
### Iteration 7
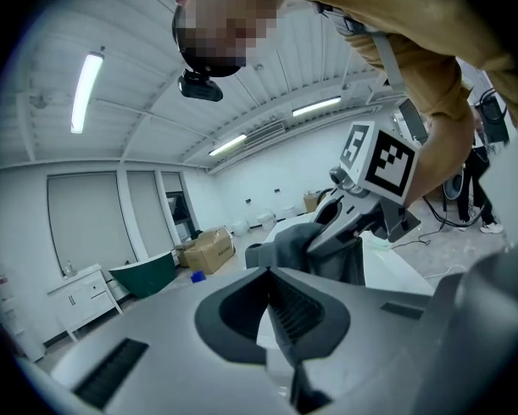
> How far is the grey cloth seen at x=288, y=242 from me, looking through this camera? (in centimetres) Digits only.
18
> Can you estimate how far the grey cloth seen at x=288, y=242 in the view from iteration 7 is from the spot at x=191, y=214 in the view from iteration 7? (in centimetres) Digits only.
416
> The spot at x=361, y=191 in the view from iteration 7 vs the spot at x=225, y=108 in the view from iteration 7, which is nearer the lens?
spot at x=361, y=191 in the view from iteration 7

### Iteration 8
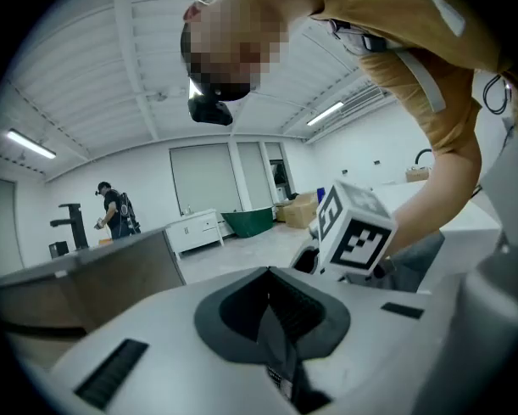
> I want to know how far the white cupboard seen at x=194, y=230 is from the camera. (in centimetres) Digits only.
245
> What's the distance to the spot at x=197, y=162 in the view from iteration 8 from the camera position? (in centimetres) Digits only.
307
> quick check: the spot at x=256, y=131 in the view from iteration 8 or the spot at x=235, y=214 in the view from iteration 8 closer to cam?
spot at x=235, y=214 in the view from iteration 8
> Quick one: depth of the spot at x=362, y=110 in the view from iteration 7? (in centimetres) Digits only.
256
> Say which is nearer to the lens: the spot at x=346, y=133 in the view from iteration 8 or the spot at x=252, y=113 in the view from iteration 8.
spot at x=252, y=113 in the view from iteration 8
